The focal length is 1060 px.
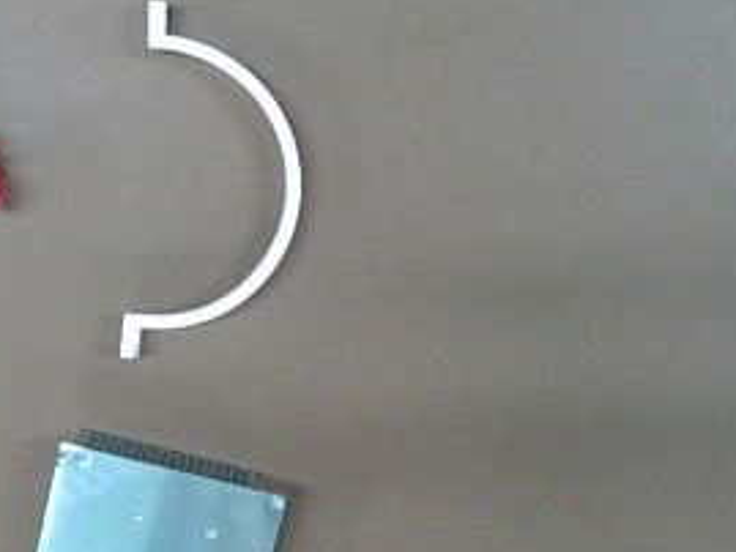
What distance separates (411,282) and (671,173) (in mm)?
157

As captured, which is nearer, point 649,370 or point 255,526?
point 255,526

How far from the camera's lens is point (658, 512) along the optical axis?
0.653 meters

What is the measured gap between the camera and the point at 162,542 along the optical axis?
58.4cm

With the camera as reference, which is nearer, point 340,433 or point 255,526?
point 255,526

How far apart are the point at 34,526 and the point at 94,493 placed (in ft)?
0.214

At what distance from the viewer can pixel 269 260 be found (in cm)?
58.9

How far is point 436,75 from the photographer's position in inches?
23.96

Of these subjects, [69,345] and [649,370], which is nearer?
[69,345]

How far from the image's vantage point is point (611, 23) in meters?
0.617

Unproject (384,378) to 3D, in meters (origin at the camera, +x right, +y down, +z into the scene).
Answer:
(0.007, 0.060, 0.625)

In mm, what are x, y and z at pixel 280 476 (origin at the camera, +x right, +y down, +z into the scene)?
(-53, 119, 625)

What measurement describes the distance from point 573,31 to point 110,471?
35.4 centimetres

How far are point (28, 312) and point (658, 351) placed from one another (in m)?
0.364

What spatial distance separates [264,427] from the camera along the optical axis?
2.035 ft

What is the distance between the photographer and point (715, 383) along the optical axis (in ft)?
2.126

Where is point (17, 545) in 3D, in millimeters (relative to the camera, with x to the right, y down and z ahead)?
(-211, 163, 611)

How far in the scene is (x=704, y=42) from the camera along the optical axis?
2.048 ft

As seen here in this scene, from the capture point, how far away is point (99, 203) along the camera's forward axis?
59.4 centimetres

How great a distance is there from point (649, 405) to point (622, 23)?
0.715 ft

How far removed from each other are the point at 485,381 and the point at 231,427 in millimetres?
150
